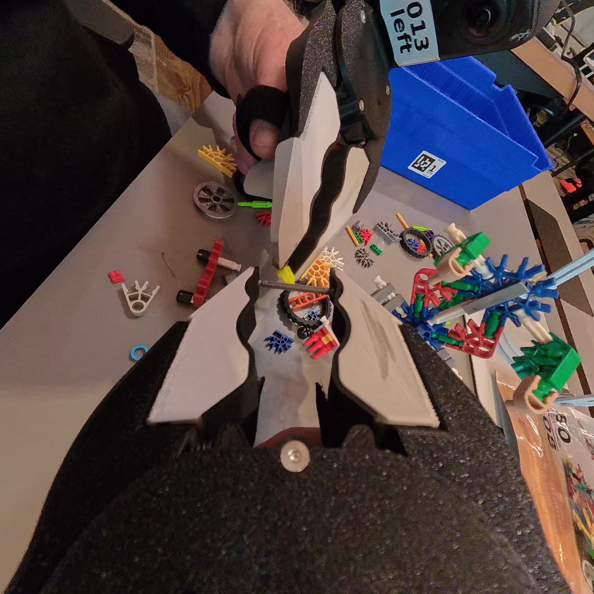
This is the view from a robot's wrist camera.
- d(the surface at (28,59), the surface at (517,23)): 23.3 cm
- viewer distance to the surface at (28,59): 12.3 cm
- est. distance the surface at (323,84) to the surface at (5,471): 24.8 cm
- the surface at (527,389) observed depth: 10.3 cm
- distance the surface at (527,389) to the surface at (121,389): 14.8 cm
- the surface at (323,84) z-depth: 12.8 cm
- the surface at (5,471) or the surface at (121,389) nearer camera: the surface at (121,389)
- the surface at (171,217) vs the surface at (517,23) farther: the surface at (171,217)
